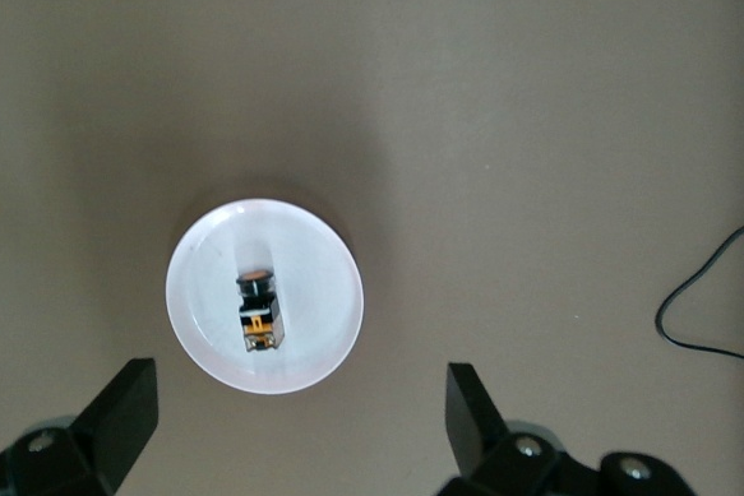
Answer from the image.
**I need to know whether the pink plate at column 202, row 307 is less than 200 millimeters from the hand's fingertips. Answer yes or no.**
no

